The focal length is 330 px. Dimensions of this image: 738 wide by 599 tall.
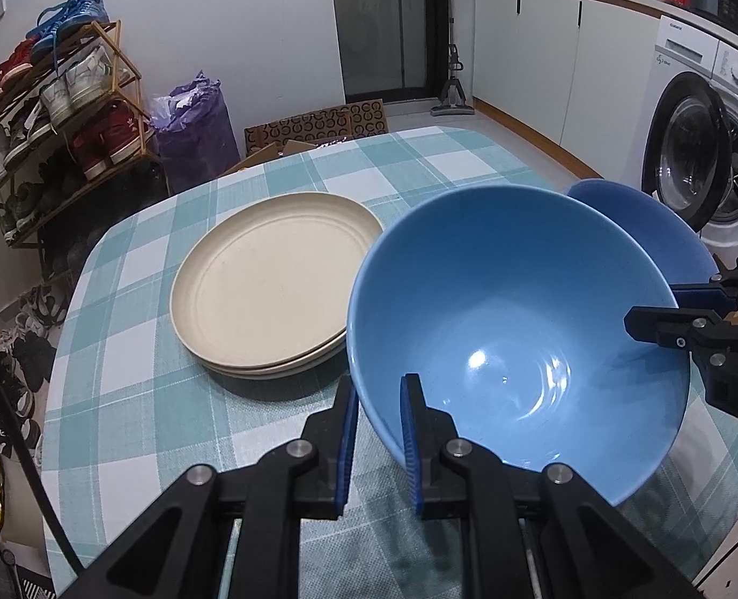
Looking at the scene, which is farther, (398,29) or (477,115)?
(477,115)

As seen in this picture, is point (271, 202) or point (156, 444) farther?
point (271, 202)

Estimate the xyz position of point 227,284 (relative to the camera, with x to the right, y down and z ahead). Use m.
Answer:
(-0.132, -0.014, 0.286)

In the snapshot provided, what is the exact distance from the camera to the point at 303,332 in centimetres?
24.9

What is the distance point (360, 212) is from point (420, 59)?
5.877 ft

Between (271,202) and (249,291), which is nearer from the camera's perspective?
(249,291)

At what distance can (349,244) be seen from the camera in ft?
0.975

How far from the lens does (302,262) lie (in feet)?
0.966

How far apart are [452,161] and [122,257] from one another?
49.3cm

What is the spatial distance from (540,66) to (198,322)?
166.6cm

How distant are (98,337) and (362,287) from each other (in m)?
0.343

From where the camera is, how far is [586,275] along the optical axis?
16.9 centimetres

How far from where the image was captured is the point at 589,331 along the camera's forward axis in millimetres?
172

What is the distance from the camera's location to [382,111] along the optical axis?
1042mm

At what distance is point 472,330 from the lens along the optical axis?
198mm

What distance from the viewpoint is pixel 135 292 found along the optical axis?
0.320m

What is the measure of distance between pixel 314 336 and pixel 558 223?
0.610 feet

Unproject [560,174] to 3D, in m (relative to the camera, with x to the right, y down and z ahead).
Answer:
(0.858, -0.566, 1.222)

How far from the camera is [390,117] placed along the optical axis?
169.7 centimetres

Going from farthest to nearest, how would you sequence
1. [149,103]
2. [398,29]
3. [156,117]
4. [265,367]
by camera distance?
[398,29] → [149,103] → [156,117] → [265,367]

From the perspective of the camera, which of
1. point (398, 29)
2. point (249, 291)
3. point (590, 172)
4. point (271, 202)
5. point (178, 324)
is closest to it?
point (178, 324)

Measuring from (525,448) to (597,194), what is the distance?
0.242 m

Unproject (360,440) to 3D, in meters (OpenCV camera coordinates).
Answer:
(-0.006, 0.095, 0.208)
